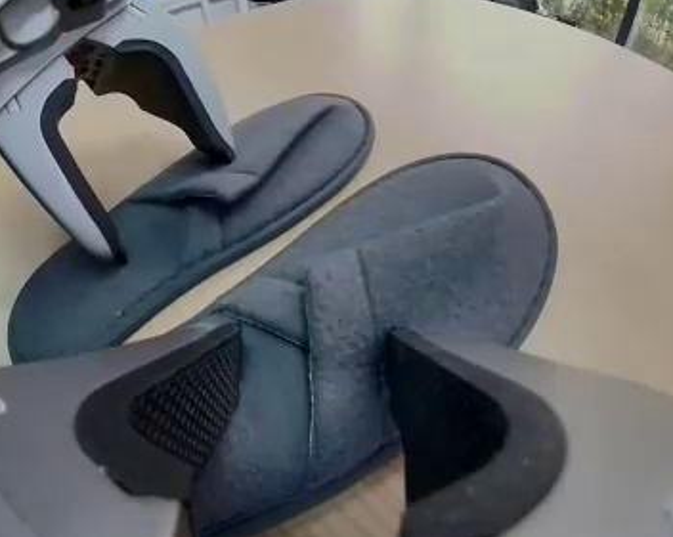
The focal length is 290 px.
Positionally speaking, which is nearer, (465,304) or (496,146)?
(465,304)

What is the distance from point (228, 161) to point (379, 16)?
42.0cm

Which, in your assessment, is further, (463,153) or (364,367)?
(463,153)

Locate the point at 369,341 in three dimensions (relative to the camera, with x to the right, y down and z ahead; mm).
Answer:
(12, 27, 107)

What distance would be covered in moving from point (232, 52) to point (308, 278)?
0.356 m

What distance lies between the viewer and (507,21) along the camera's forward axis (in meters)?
0.348

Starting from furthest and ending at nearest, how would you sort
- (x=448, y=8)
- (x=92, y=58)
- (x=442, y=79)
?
(x=448, y=8) → (x=442, y=79) → (x=92, y=58)

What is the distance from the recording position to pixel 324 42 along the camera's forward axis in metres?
0.290

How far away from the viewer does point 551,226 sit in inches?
5.12

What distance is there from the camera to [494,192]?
0.124 m

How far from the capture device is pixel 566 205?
15.4cm

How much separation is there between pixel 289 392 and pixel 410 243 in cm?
7.3

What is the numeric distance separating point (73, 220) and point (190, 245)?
0.058 metres

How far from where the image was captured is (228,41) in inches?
12.52

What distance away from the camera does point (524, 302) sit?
0.116 metres

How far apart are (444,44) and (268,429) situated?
0.418 metres

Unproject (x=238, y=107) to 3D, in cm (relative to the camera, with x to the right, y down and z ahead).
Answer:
(-8.8, -13.9, 21.7)

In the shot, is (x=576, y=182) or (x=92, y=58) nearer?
(x=92, y=58)

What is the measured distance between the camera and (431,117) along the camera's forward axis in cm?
20.2

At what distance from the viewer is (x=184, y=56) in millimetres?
115

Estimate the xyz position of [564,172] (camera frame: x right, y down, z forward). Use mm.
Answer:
(165, -58, 168)

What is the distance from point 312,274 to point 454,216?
0.066 meters

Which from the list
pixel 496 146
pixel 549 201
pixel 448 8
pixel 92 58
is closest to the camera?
pixel 92 58
